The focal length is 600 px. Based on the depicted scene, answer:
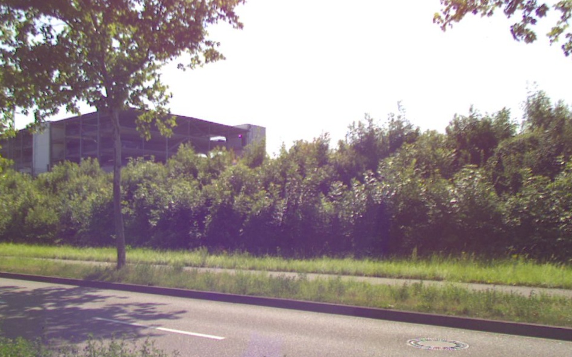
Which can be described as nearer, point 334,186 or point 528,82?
point 334,186

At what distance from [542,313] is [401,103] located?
927 inches

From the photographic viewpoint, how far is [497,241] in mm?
21794

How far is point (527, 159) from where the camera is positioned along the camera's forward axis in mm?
23457

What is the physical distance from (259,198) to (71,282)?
1537 cm

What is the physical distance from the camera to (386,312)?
9.93m

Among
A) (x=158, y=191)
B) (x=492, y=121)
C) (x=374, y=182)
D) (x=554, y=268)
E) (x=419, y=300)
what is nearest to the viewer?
(x=419, y=300)

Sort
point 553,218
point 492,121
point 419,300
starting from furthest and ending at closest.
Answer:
1. point 492,121
2. point 553,218
3. point 419,300

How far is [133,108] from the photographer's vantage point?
64.0 ft

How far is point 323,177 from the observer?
30178mm

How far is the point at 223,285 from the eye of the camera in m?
12.6

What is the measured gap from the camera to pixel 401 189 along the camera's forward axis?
24.1 metres

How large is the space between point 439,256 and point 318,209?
6028mm

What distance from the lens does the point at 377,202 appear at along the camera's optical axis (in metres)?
23.4

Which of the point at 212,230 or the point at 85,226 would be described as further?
the point at 85,226

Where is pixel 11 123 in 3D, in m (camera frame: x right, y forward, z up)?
(-13.41, 28.17, 2.61)

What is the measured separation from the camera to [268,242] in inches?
1059

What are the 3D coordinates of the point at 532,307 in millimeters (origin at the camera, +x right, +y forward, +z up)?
(3678, 9438, -1902)

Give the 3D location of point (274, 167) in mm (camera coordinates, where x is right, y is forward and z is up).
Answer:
(-620, 29953, 518)

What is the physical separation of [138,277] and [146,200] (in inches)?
807

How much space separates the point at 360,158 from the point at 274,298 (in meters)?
19.5

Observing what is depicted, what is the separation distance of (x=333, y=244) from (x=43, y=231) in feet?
72.3

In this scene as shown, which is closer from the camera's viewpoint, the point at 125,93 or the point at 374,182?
the point at 125,93
